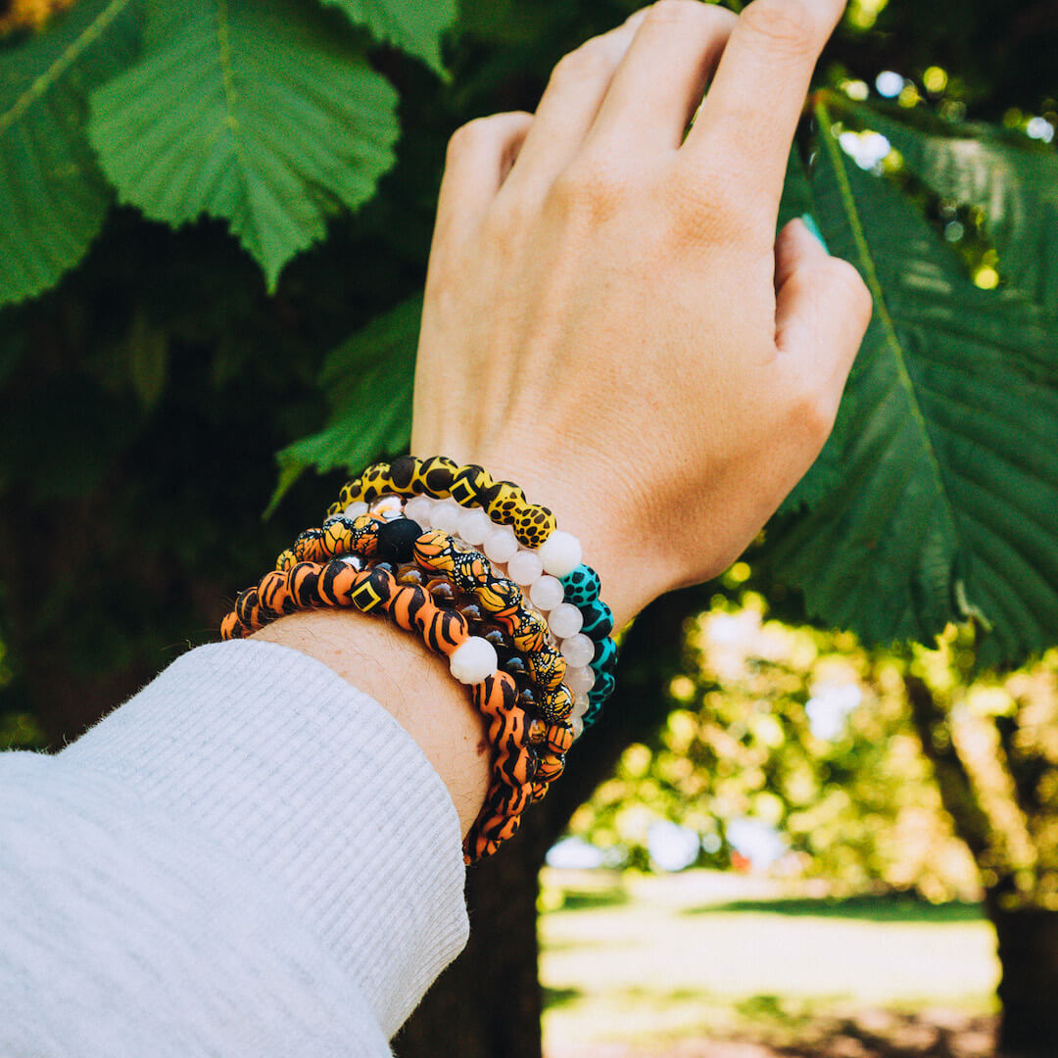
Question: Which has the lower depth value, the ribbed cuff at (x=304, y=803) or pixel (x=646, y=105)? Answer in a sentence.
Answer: In the comparison between the ribbed cuff at (x=304, y=803) and pixel (x=646, y=105), the closer to the camera is the ribbed cuff at (x=304, y=803).

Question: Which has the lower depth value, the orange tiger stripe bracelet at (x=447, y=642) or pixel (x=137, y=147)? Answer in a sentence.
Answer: In the comparison between the orange tiger stripe bracelet at (x=447, y=642) and pixel (x=137, y=147), the closer to the camera is the orange tiger stripe bracelet at (x=447, y=642).

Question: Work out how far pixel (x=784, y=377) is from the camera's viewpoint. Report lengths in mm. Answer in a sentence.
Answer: Pixel (x=784, y=377) has a depth from the camera of 348 millimeters.

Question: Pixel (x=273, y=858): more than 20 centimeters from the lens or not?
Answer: Yes

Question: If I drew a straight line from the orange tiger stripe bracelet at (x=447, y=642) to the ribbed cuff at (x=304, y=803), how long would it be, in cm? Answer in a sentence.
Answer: A string stretched from the orange tiger stripe bracelet at (x=447, y=642) to the ribbed cuff at (x=304, y=803) would measure 5.0 centimeters.

